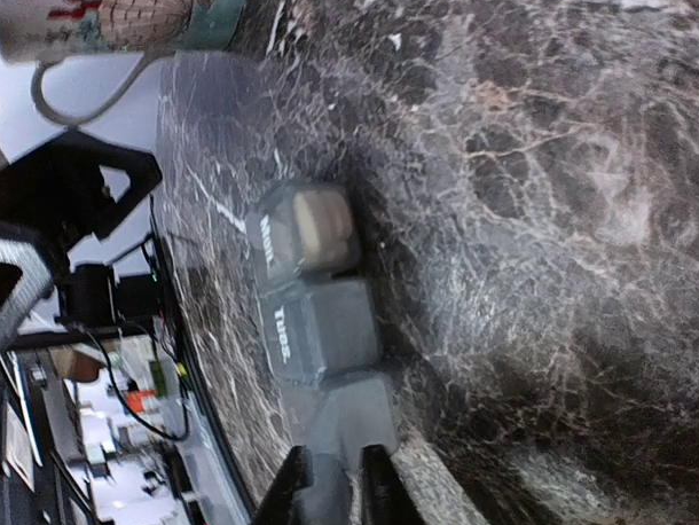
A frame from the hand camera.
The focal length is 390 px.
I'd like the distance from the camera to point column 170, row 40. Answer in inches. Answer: 7.2
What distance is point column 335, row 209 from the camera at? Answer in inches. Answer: 4.2
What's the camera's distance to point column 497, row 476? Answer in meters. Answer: 0.079
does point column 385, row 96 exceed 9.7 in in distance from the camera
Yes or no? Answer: No.
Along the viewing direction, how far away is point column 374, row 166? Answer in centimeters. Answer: 10.7
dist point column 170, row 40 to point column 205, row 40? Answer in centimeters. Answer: 2.1
